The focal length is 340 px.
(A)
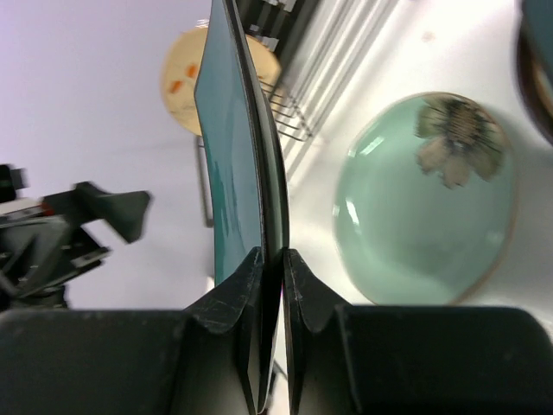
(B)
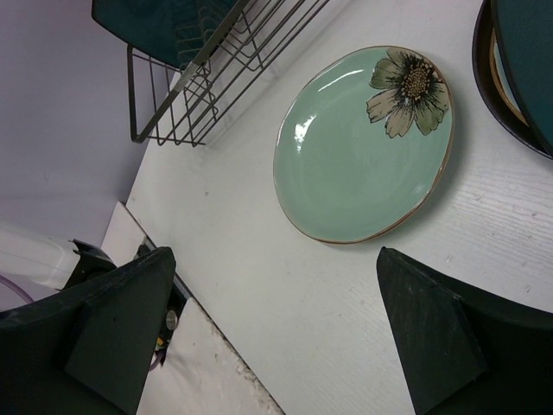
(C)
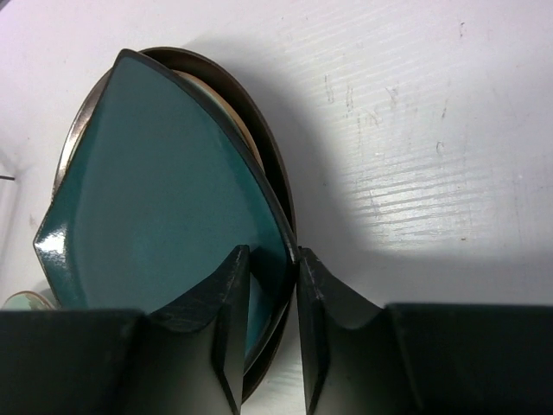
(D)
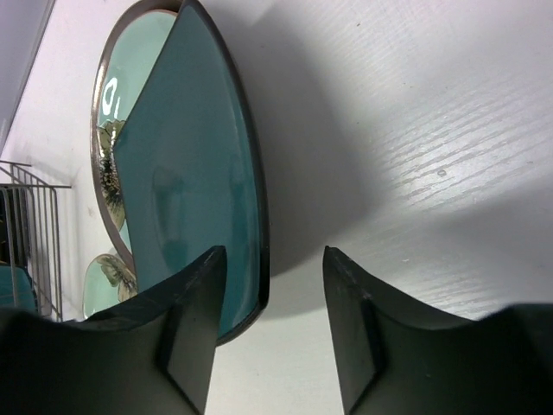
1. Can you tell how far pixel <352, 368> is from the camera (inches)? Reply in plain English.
3.5 inches or so.
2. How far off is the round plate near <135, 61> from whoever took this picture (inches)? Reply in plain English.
Looks like 10.6 inches.
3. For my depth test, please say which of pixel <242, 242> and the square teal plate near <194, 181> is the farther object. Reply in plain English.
The more distant is the square teal plate near <194, 181>.
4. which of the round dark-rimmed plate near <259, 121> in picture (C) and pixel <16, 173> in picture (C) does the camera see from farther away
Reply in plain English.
That's pixel <16, 173> in picture (C).
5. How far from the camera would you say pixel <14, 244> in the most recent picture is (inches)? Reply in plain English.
Maybe 23.8 inches.
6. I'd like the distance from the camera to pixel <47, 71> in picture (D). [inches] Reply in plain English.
The depth is 18.5 inches.
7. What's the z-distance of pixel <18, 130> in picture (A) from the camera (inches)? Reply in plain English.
I'd say 24.8 inches.
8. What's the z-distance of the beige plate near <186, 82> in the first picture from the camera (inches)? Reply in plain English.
The camera is 22.0 inches from the beige plate near <186, 82> in the first picture.
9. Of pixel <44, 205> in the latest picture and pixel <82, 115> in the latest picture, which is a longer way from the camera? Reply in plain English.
Looks like pixel <44, 205> in the latest picture.
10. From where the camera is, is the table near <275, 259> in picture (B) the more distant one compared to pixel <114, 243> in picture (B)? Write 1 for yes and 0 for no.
0
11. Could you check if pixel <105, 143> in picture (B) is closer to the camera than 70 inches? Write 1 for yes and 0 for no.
1
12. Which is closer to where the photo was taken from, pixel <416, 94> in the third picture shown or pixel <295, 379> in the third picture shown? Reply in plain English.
Pixel <416, 94> in the third picture shown, by the look of it.
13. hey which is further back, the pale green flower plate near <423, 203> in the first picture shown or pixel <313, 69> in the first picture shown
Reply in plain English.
Pixel <313, 69> in the first picture shown is farther.
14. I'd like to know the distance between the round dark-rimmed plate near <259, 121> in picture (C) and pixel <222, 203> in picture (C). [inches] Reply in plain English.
Straight line: 1.7 inches.
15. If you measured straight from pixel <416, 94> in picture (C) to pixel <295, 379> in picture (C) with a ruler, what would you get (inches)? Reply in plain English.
It comes to 6.0 inches.
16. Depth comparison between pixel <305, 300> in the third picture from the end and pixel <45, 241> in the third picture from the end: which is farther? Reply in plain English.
That's pixel <45, 241> in the third picture from the end.
